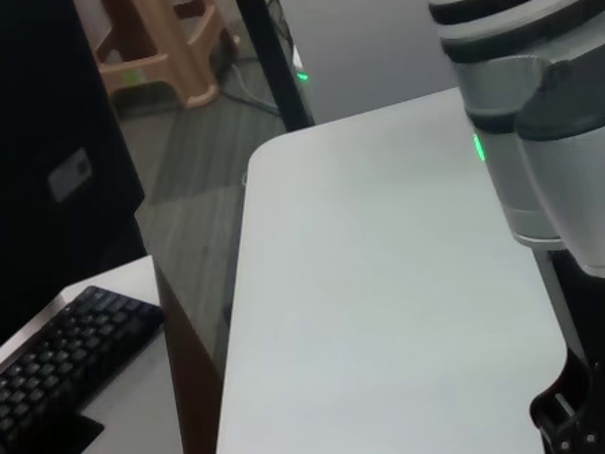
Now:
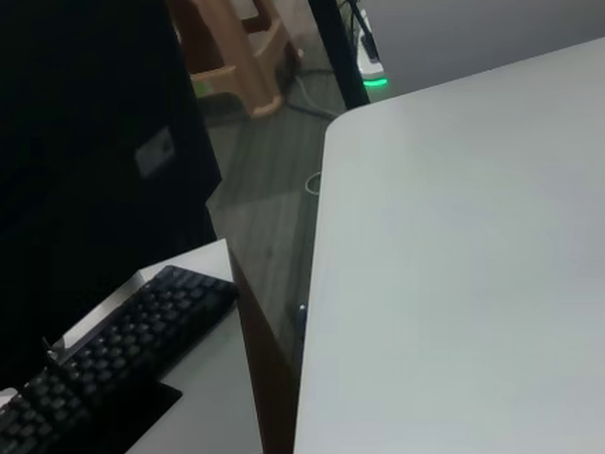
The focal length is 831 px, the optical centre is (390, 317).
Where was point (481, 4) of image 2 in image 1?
[410, 25]
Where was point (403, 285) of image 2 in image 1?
[325, 340]
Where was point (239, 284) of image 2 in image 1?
[167, 304]
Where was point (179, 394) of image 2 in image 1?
[101, 427]
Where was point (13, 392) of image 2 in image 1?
out of view
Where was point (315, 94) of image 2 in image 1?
[252, 83]
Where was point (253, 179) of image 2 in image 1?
[189, 172]
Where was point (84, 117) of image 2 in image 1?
out of view
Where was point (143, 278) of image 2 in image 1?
[64, 300]
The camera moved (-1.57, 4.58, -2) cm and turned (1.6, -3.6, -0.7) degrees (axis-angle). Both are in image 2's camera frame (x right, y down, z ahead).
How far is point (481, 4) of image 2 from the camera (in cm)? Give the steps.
Match in image 1: (410, 25)
Lens distortion: small
With the camera's turn undone = (410, 25) rotated by (-1.6, 3.6, 0.7) degrees = (465, 50)
Shift in y = 50 - 4 = 46 px
Pixels from centre = 50 - 317 = -267 px
Depth = (focal length * move down - pixels from centre * move ahead) / shift = (831 * 4.58 - (-267) * (-2)) / 46 = (3805.98 - 534) / 46 = 3271.98 / 46 = 71.1 cm
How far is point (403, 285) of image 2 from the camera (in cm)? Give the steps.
Match in image 1: (325, 340)
Lens distortion: small
With the camera's turn undone = (325, 340) rotated by (-1.6, 3.6, 0.7) degrees = (377, 363)
Shift in y = 363 - 285 = 78 px
Pixels from centre = 363 - 317 = 46 px
Depth = (focal length * move down - pixels from centre * move ahead) / shift = (831 * 4.58 - 46 * (-2)) / 78 = (3805.98 - (-92)) / 78 = 3897.98 / 78 = 50.0 cm
